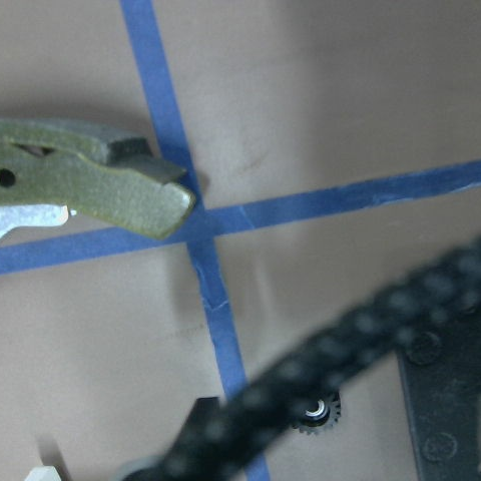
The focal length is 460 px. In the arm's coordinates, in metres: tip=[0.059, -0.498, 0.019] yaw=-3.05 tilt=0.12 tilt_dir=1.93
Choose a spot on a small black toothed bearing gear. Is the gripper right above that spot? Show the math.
Small black toothed bearing gear: pixel (321, 418)
Going straight down, the gripper lands at: (341, 375)
Gap right in the image ≈ -0.008 m
Gap up in the image ≈ -0.021 m
Image right, in the arm's axes = (cos(yaw), sin(yaw)) = (cos(-3.05), sin(-3.05)) = (-0.996, -0.091)
Image up, in the arm's axes = (-sin(yaw), cos(yaw)) = (0.091, -0.996)
Move = gap right × image right + gap up × image up = -0.008 × (-0.996, -0.091) + (-0.021) × (0.091, -0.996) = (0.006, 0.022) m
New position = tip + move = (0.059, -0.498) + (0.006, 0.022) = (0.065, -0.476) m
Distance to move = √(0.006² + 0.022²) = 0.023 m
Lined up (within 0.02 m)? 0.023 ≥ 0.02, so no
